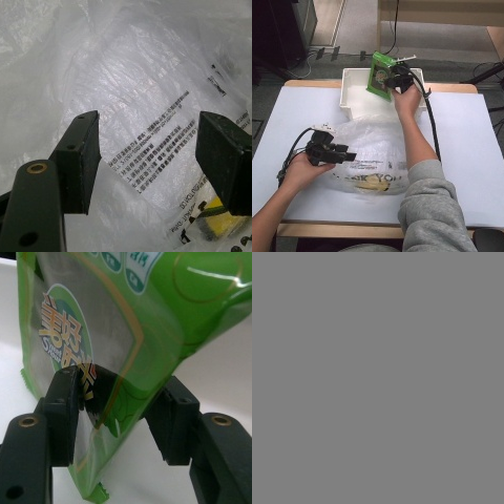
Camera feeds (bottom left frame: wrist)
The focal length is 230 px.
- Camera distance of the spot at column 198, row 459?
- About 75 mm
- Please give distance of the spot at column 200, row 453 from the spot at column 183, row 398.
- About 18 mm
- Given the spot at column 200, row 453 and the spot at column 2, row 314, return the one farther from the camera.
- The spot at column 2, row 314
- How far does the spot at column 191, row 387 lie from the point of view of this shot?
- About 164 mm
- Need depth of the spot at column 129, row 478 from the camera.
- About 146 mm
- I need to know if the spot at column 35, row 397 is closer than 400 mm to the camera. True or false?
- True
